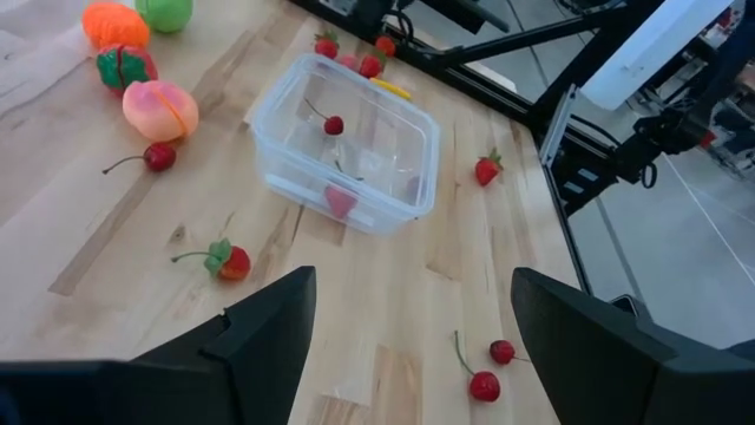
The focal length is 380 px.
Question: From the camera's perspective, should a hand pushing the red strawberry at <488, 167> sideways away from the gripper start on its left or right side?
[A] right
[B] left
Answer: B

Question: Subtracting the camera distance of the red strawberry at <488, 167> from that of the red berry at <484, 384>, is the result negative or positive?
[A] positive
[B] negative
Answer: B

